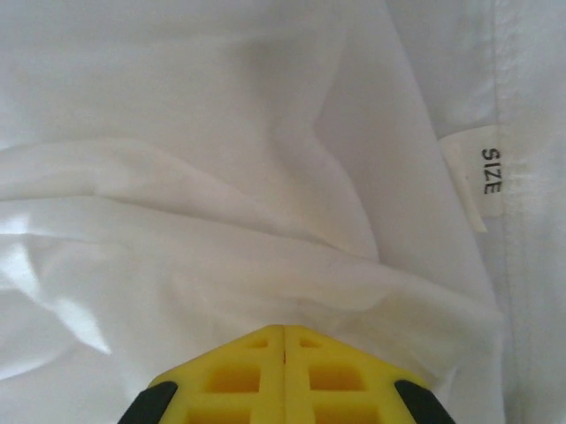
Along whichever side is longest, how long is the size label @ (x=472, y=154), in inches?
Roughly 1 in

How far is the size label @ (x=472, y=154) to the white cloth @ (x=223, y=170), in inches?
Roughly 3 in

